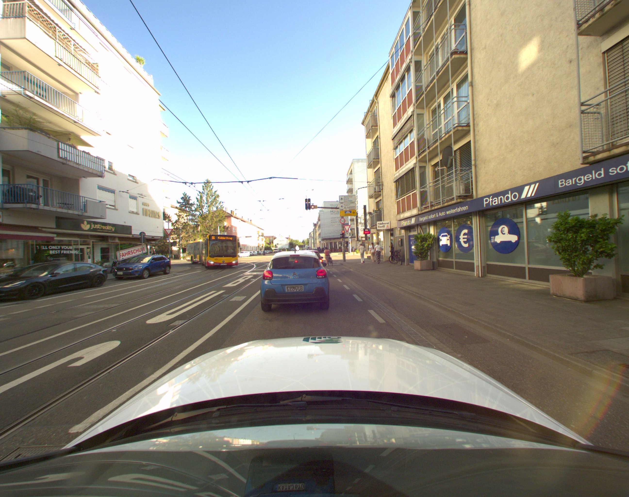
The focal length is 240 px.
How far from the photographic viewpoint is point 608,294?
16.7 feet

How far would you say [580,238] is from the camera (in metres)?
5.22

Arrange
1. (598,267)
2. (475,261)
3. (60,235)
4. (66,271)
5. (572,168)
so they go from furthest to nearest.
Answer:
(60,235), (66,271), (475,261), (572,168), (598,267)

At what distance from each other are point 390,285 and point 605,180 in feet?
19.5

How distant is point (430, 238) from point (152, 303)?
1183cm

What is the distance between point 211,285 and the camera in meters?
10.5

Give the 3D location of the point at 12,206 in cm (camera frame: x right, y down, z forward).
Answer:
(-1506, -195, 1157)

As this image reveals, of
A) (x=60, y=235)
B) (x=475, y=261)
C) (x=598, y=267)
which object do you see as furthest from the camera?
(x=60, y=235)

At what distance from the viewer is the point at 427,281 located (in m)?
8.71

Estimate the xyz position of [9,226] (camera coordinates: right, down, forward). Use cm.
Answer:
(-1581, -105, 1204)

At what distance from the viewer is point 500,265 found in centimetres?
813

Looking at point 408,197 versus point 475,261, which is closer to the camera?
point 475,261

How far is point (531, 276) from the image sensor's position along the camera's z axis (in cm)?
700

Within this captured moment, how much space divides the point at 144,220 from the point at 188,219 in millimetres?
43326

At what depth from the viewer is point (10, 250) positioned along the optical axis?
1252cm

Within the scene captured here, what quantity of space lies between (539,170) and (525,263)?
2.66 m

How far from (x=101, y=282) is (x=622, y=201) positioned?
789 inches

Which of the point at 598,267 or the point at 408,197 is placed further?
the point at 408,197

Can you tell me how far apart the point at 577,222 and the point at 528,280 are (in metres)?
2.59

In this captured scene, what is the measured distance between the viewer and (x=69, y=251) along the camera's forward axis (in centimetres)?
1853

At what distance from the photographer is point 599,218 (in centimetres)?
488

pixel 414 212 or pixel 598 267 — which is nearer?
pixel 598 267

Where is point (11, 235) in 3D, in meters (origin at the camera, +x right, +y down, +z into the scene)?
(-14.73, -0.54, 11.28)
